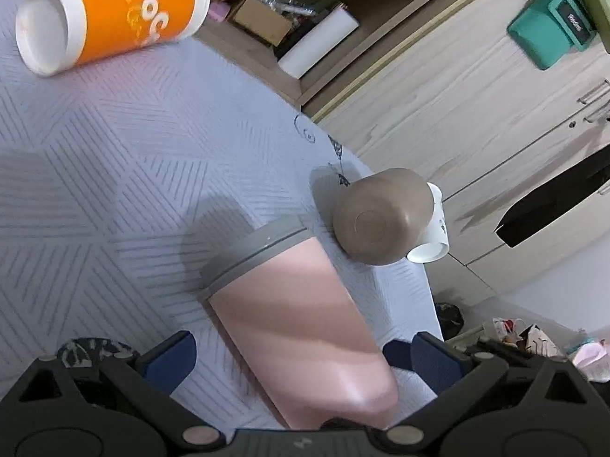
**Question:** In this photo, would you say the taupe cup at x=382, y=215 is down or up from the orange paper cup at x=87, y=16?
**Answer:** Down

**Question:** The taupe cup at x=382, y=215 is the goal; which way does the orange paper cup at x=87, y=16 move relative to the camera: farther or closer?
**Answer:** Farther

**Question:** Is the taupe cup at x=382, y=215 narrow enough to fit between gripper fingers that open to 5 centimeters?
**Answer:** No

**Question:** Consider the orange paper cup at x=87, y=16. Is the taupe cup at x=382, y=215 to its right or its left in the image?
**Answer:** Right

